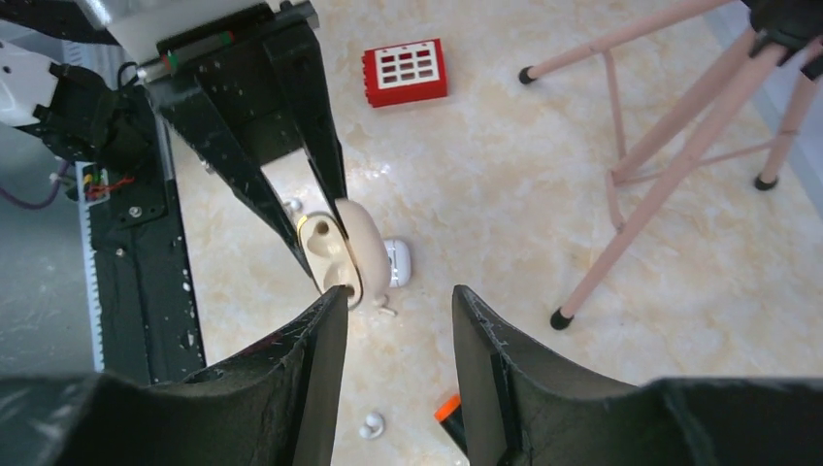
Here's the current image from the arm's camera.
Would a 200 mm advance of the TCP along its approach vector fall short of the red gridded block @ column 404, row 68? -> yes
